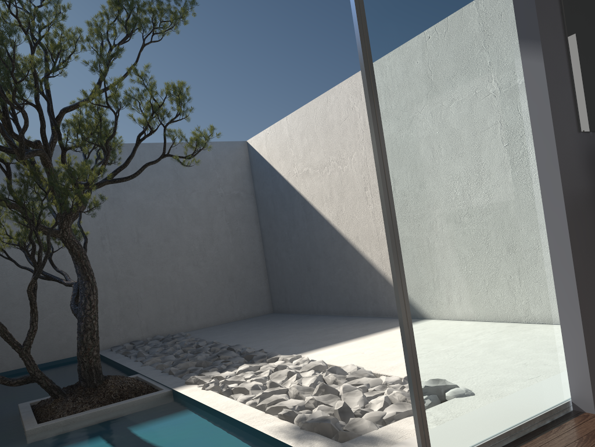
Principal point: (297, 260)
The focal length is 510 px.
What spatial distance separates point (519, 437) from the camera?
2.09 m

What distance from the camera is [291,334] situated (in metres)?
5.66

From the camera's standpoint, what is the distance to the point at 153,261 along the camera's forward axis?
23.8 feet

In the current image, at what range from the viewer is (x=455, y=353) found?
1.95 m

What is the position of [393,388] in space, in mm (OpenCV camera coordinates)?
(557, 742, 2993)

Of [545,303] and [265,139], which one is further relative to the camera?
[265,139]

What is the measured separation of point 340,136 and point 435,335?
15.0 ft

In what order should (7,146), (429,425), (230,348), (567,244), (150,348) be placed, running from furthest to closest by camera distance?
(150,348) > (230,348) > (7,146) > (567,244) > (429,425)

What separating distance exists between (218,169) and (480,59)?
6.07 metres

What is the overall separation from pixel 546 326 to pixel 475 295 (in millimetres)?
473

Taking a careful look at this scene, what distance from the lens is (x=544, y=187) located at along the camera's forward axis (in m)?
2.25

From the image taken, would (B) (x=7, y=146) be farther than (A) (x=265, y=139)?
No

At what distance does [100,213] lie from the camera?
6.93 m

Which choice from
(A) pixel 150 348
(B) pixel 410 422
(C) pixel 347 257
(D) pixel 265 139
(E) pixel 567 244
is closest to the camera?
(E) pixel 567 244

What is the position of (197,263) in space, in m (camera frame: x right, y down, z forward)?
(-1.48, 0.05, 7.58)

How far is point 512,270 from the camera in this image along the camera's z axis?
216cm

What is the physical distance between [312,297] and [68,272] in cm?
323

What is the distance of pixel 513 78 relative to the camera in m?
2.25

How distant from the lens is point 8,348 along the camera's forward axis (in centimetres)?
627

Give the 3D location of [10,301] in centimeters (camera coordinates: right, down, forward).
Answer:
(-353, 50, 632)

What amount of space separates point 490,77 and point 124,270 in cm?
589

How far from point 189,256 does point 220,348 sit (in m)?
2.47

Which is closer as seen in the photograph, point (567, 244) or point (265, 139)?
point (567, 244)
